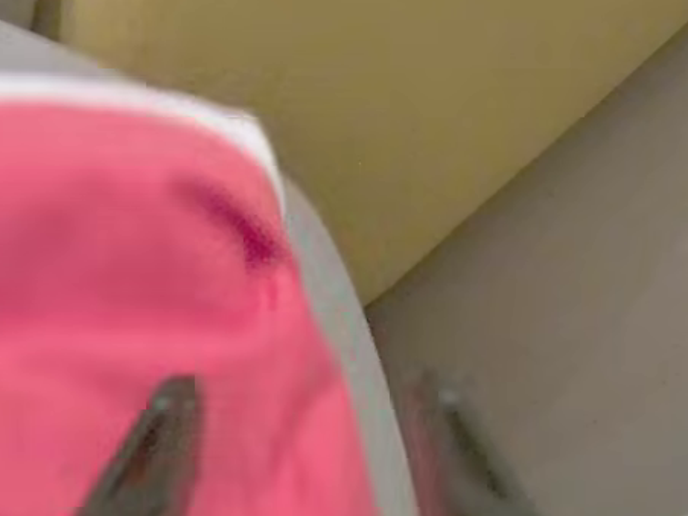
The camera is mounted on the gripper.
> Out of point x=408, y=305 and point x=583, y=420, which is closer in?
Point x=583, y=420.
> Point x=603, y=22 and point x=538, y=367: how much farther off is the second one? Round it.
Approximately 4 inches.
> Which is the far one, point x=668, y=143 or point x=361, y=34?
Point x=668, y=143.
